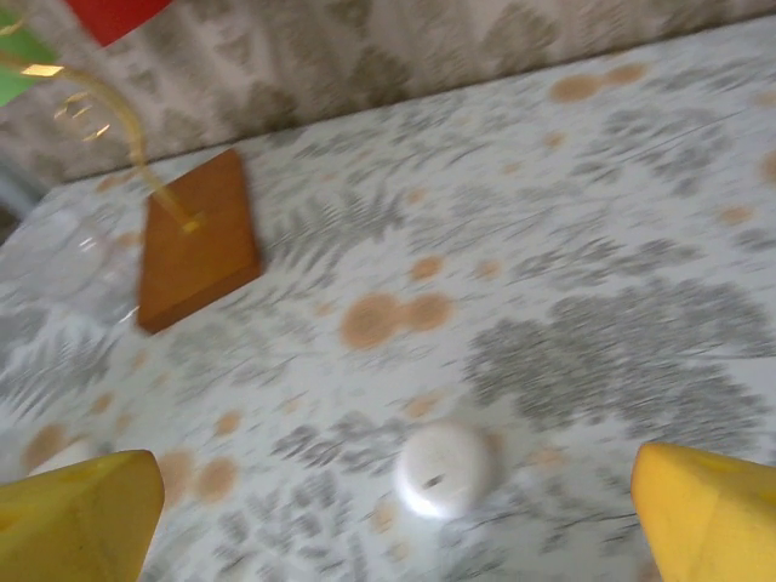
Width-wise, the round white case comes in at 47 mm.
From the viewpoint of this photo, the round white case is 230 mm away.
